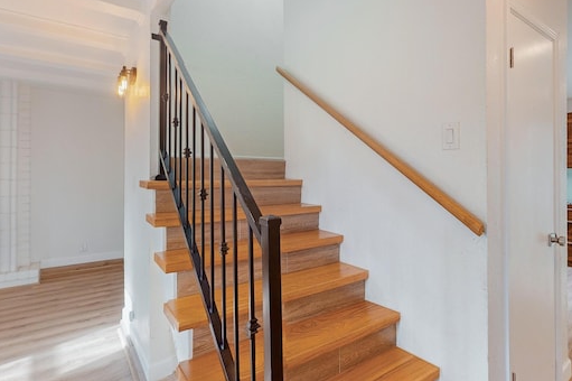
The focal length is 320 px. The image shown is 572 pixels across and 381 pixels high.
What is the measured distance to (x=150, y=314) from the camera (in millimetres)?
2200

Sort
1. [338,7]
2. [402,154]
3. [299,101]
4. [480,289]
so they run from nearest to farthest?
1. [480,289]
2. [402,154]
3. [338,7]
4. [299,101]

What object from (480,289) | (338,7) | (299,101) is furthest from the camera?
(299,101)

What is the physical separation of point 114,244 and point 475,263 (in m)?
5.48

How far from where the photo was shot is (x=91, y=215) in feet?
17.4

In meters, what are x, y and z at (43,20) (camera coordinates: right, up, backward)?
(-2.05, 1.44, -2.73)

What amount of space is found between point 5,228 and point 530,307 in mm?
5710

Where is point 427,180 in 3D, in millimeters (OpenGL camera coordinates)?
(706, 50, -1569)

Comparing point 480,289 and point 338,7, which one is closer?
point 480,289

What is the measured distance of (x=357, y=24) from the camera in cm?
196

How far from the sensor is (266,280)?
36.3 inches

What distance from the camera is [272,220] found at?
92 cm

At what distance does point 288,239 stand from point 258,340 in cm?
68

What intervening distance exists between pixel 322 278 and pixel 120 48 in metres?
2.97

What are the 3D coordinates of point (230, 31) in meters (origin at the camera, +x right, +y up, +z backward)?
(-0.65, 1.86, -3.69)

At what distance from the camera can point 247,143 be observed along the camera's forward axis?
375 cm

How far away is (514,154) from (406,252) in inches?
28.6

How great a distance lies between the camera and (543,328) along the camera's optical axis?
5.89 feet

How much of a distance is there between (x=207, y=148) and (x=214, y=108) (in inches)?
27.9

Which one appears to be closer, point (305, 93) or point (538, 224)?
point (538, 224)

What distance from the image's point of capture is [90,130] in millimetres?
5205

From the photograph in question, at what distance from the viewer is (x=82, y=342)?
9.40 ft

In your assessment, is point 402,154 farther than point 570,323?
No
